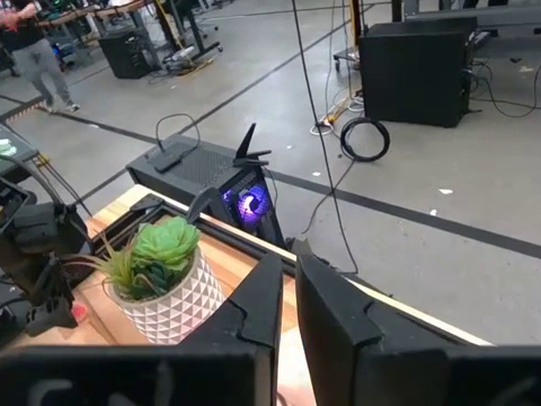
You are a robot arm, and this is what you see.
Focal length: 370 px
Input: Tell me how far into the scene the point at x=424, y=106 sits, measured from the camera. Use cm.
Output: I'd say 233 cm.
Input: The point at x=284, y=178 from the point at x=221, y=74, distance, in cm?
Output: ~245 cm
Input: How far does the camera sit from the point at x=221, y=74, in cm?
Output: Looks like 427 cm.
